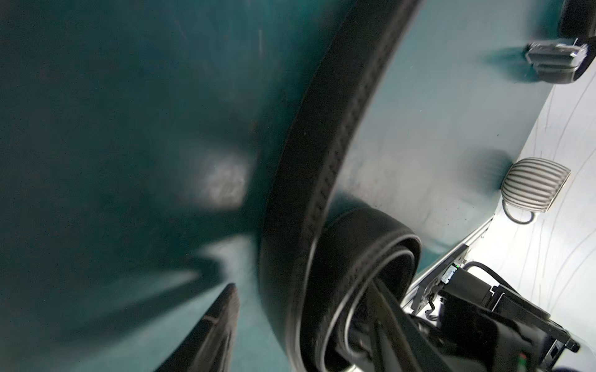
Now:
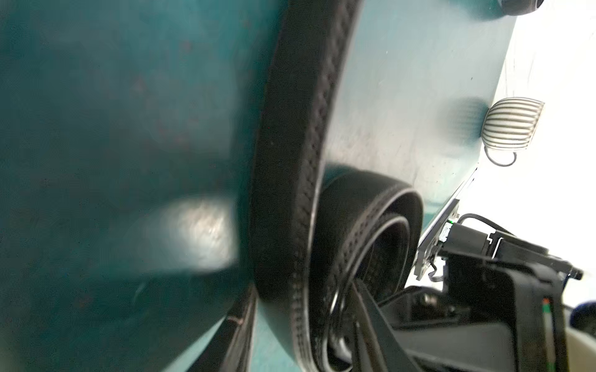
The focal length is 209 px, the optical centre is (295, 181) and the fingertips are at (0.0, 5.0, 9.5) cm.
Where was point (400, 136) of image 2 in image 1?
[420, 180]
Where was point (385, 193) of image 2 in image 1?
[392, 233]
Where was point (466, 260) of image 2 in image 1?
[462, 305]
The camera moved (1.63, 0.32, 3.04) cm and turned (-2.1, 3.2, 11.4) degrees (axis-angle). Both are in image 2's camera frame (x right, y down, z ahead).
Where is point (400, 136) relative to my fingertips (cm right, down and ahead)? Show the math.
Match in image 1: (420, 180)
Lens distortion: small, but non-square pixels can throw off triangulation
Depth ≈ 15.2 cm
Right of the camera ≈ 7.7 cm
Down from the camera ≈ -3.1 cm
From the fingertips = (right, down, depth) − fingertips = (7.7, -3.1, 15.2) − (0.0, 5.0, 9.5) = (7.7, -8.1, 5.7) cm
Between the fingers? no
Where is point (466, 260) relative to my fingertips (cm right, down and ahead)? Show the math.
Match in image 1: (462, 305)
Lens distortion: small
With the camera's turn undone = (462, 305) rotated by (2.1, -3.2, -11.4) degrees = (460, 258)
Parallax in x = 460 − 466 = -6 px, too small to triangulate
Depth ≈ 15.1 cm
Right of the camera ≈ 12.4 cm
Down from the camera ≈ 5.4 cm
From the fingertips = (right, down, depth) − fingertips = (12.4, 5.4, 15.1) − (0.0, 5.0, 9.5) = (12.4, 0.4, 5.6) cm
Between the fingers? no
